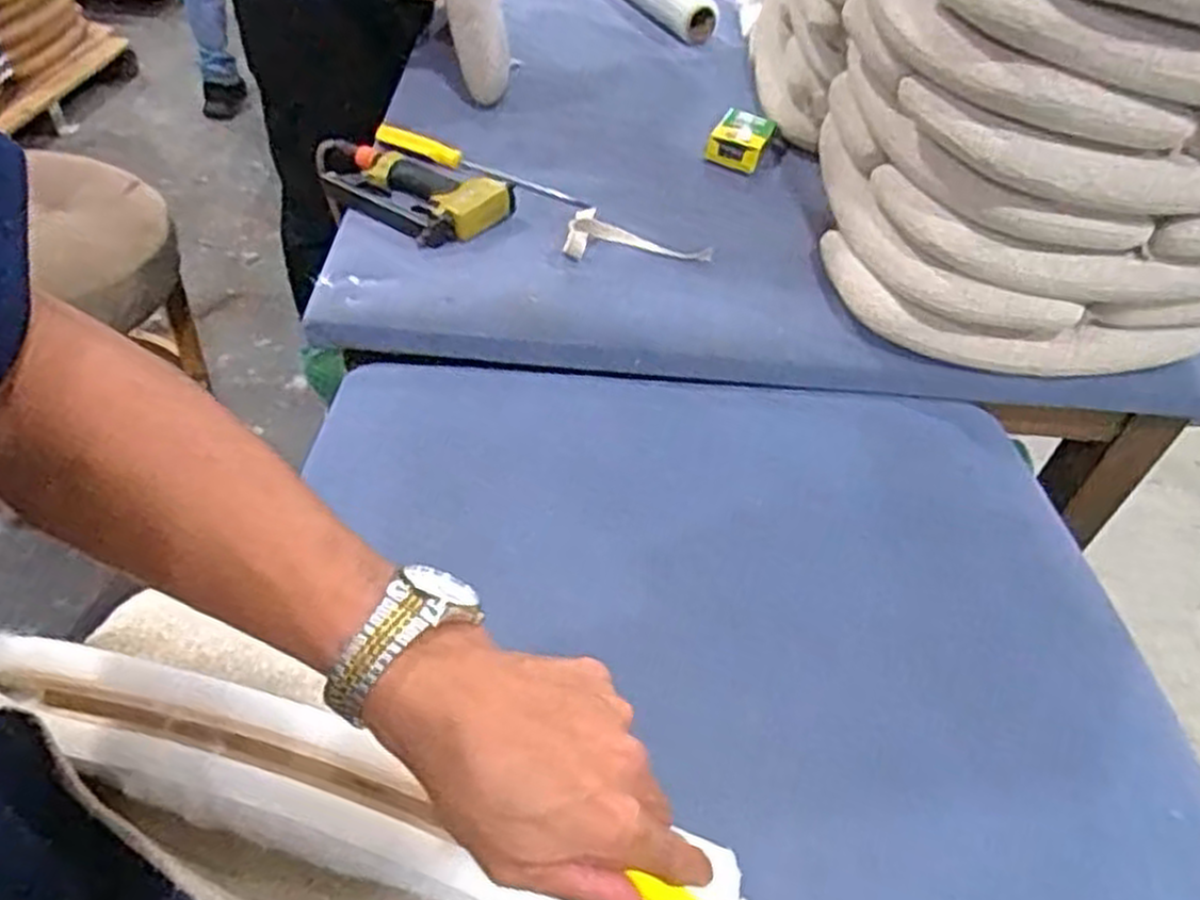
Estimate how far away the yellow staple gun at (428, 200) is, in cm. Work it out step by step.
Edges: (317, 162), (511, 216)
Real size ~ 24.6 cm
Apparent size = sqrt((511 - 317)**2 + (216 - 162)**2) = 201 px
Focal length ~ 850 px
Depth = focal length * real size / apparent size = 850 * 24.6 / 201 = 104.0 cm
